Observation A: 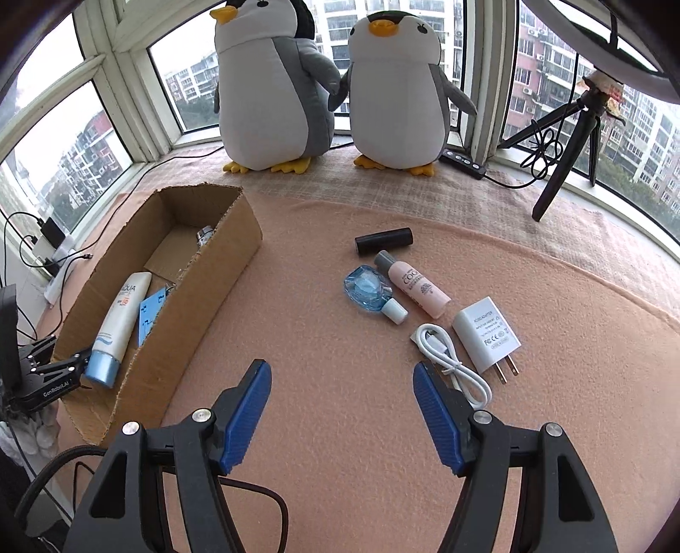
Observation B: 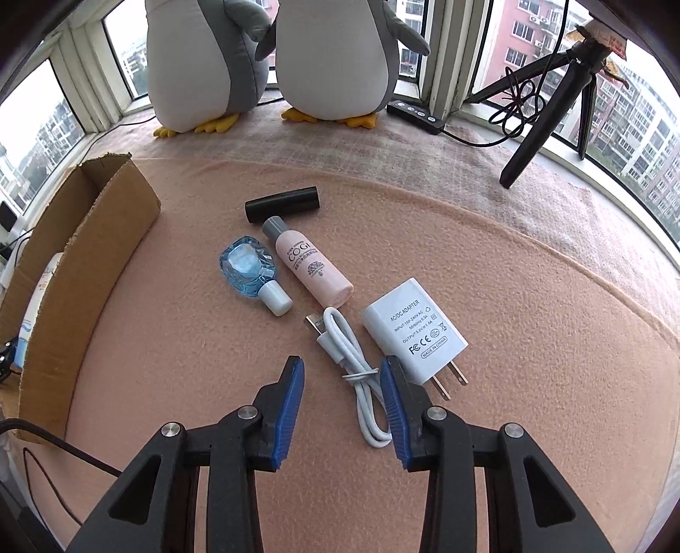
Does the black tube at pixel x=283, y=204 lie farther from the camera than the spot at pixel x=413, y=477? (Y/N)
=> Y
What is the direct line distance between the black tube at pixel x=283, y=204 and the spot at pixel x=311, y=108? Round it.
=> 14 cm
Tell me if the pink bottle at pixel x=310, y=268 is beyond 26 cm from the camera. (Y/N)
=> N
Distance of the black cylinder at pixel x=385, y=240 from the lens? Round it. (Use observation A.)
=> 23 cm
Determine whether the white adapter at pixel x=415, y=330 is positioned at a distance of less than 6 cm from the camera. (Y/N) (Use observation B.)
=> N
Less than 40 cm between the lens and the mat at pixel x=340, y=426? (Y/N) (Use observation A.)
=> Y
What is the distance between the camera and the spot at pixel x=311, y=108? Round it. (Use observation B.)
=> 22 cm
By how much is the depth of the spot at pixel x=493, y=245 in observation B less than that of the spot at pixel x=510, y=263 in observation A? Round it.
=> 5 cm
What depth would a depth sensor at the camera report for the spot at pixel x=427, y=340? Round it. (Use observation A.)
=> 18 cm
